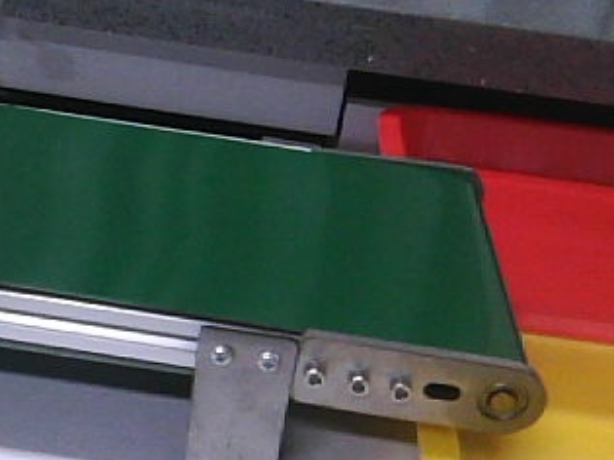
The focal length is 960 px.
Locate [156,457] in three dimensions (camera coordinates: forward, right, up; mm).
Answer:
(351, -56, -85)

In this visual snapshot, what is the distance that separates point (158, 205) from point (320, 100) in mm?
272

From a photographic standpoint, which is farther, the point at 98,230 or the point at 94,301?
the point at 98,230

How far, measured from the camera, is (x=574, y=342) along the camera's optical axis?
1.342 ft

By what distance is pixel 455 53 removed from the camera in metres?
0.593

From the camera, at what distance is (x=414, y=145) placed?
0.628m

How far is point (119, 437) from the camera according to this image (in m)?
0.356

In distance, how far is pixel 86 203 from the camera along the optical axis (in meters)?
0.369

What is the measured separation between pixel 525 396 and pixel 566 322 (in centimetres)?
10.7

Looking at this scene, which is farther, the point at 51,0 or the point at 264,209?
the point at 51,0

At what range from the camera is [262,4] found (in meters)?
0.586

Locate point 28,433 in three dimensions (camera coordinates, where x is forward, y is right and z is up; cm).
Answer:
(35.0, -10.5, -7.7)

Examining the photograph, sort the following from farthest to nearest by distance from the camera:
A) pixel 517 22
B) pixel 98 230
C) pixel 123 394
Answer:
1. pixel 517 22
2. pixel 123 394
3. pixel 98 230

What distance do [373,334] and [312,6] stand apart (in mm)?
312

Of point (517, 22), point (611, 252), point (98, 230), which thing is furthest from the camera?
point (517, 22)

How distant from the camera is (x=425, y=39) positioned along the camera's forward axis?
0.590 meters

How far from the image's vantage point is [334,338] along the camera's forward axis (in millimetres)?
314

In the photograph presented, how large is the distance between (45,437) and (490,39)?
0.365 meters

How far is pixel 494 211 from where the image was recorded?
0.582 m

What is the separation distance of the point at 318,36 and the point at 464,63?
8.8cm

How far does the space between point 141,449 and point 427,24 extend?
1.097 feet

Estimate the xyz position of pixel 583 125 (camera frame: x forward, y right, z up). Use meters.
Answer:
(0.627, 0.169, 0.063)

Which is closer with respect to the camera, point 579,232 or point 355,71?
point 579,232
